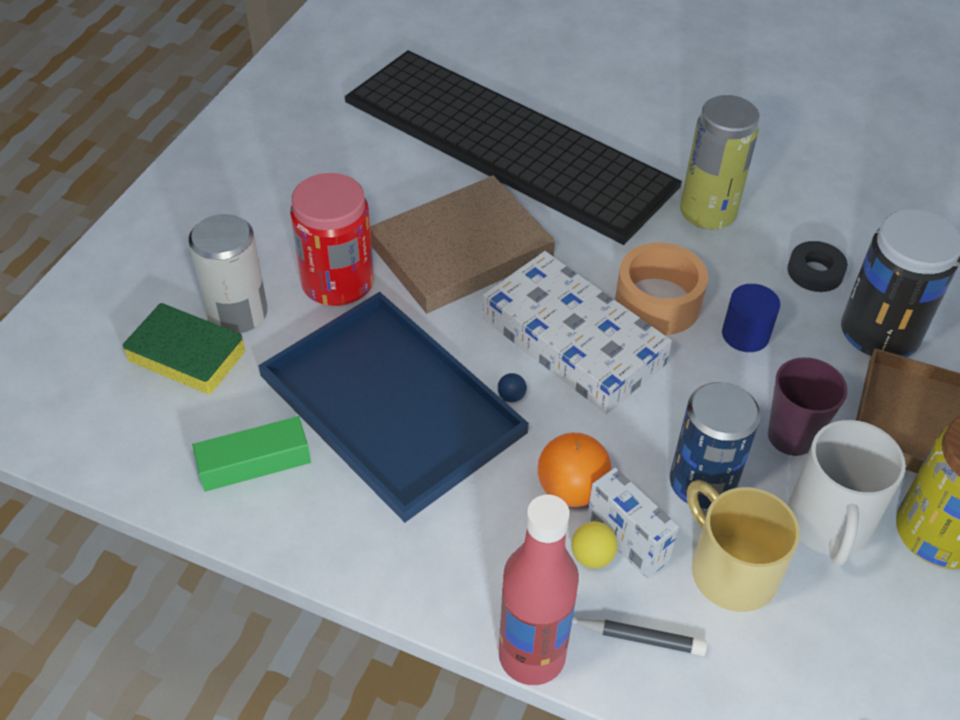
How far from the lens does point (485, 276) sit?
1.272 m

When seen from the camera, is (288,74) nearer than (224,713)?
Yes

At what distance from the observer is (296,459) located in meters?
1.115

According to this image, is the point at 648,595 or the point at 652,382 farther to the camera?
the point at 652,382

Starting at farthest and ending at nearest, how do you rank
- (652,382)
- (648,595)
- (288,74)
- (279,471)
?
(288,74) → (652,382) → (279,471) → (648,595)

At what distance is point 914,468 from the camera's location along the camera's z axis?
3.704ft

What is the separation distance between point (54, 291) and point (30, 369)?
0.370ft

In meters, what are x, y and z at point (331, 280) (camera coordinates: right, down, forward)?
(-0.160, -0.086, 1.226)

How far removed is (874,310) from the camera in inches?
46.43

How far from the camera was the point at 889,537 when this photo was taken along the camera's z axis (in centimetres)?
108.5

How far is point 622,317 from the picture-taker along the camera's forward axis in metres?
1.206

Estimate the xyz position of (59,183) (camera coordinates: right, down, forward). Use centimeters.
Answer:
(-92.5, -38.8, 250.2)

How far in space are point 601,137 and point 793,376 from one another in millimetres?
474

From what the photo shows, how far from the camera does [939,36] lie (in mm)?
1615

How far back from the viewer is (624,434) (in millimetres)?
1158

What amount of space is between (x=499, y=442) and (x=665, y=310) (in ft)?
0.787

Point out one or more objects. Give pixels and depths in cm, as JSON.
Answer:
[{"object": "box", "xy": [459, 243], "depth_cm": 129.1}, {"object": "bottle", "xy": [538, 597], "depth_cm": 87.1}]

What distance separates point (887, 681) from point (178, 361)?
74.5 centimetres
